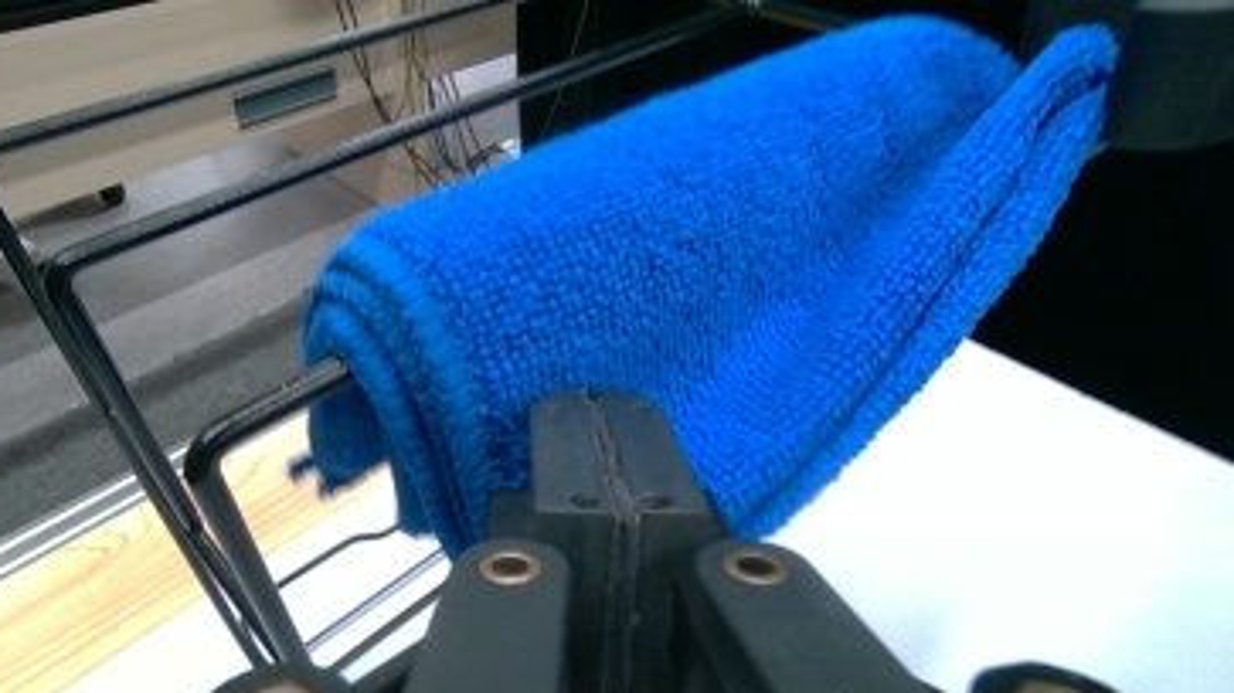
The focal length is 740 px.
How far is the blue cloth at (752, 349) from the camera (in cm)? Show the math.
True size ≈ 8.3 cm
Edges: (651, 104), (813, 494)
Size in pixels = √((813 − 651)² + (494 − 104)²) = 422 px
Distance from the camera = focal length × true size ÷ size in pixels = 740 × 8.3 ÷ 422 = 14.6 cm
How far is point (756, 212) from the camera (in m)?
0.14
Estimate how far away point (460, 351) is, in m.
0.12
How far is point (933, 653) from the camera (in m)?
0.35
